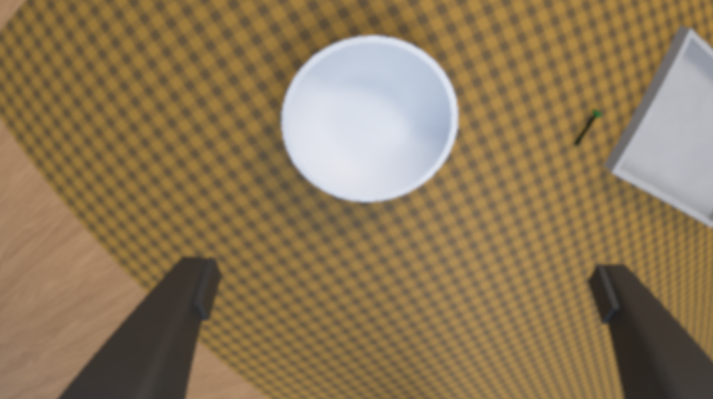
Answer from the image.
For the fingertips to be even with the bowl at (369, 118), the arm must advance 0.131 m.
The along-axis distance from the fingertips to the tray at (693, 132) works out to 0.154 m.
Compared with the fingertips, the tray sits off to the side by 0.216 m to the right.
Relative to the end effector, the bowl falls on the left.
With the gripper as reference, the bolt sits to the right.
